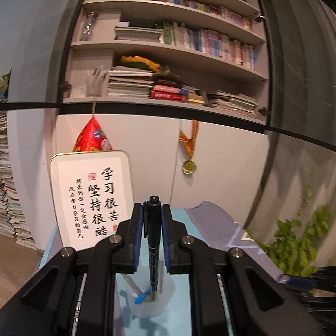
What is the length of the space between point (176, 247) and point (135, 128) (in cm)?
56.1

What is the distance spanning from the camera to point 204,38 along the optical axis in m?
0.631

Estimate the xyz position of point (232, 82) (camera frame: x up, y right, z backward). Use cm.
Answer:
(55.1, 43.2, -86.0)

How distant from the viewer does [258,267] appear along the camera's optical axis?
5.4 centimetres

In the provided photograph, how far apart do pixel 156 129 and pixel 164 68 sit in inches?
13.24

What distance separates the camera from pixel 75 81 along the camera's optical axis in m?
0.538

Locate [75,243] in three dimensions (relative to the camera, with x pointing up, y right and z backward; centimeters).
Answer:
(-17.1, -20.1, -27.9)

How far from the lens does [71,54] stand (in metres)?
0.461

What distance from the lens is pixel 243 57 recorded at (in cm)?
70.3

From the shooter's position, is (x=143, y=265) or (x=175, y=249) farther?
(x=143, y=265)

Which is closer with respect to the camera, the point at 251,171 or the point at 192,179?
the point at 192,179

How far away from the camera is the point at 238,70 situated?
2.153ft

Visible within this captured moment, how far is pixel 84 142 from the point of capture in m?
0.470

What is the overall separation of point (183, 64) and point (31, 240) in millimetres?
1399

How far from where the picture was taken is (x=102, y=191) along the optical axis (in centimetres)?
33.0

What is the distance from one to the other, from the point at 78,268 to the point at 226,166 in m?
0.750

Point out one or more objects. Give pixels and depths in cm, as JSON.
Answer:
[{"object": "black marker", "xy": [154, 234], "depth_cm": 11.7}]

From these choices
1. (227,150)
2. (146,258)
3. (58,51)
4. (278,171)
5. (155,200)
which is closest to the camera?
(155,200)
